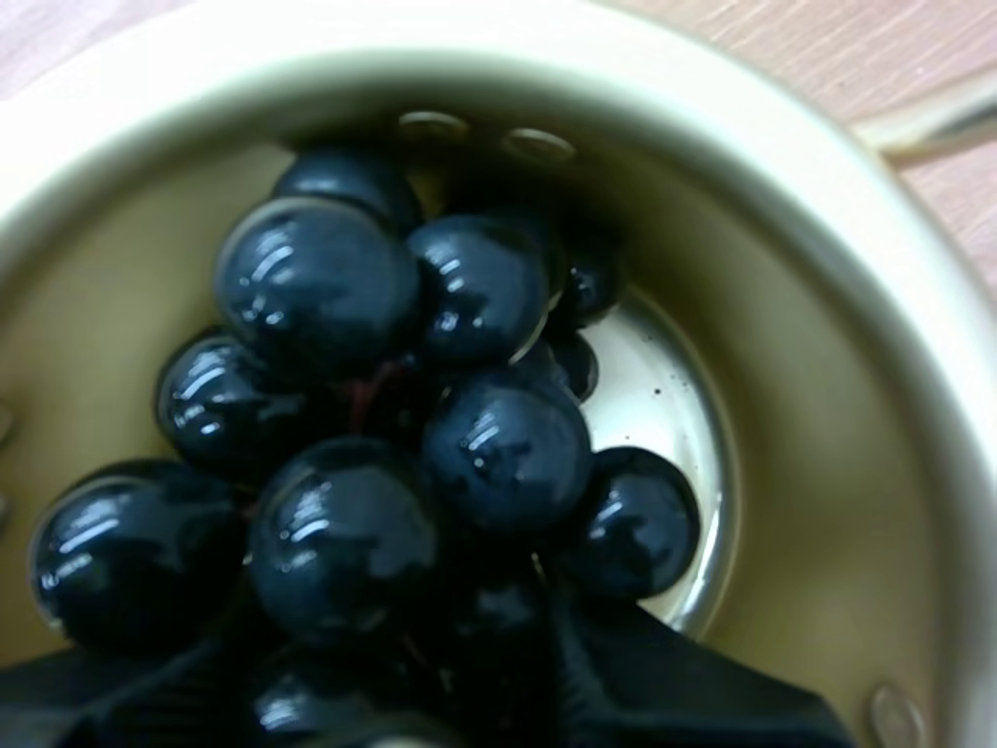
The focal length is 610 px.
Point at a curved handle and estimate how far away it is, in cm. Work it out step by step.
Position in the image: (954, 117)
Edges: (924, 96), (946, 154)
Apparent span = sqrt((946 - 924)^2 + (154 - 96)^2) = 62 px
Physical span: about 1.3 cm
Depth = focal length * physical span / apparent span = 610 * 1.3 / 62 = 12.8 cm
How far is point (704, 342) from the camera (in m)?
0.123
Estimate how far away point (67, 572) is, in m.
0.068
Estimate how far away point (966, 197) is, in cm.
13.0
